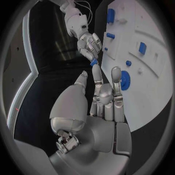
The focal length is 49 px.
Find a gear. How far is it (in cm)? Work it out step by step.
Location: (125, 80)
Opposite edges: (125, 70), (125, 90)
Apparent size = 90 - 70 = 20 px
True size ≈ 5.5 cm
Depth = focal length · true size / apparent size = 49 · 5.5 / 20 = 13.5 cm
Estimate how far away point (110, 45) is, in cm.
19.8
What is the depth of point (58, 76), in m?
1.054
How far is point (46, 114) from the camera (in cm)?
53.1
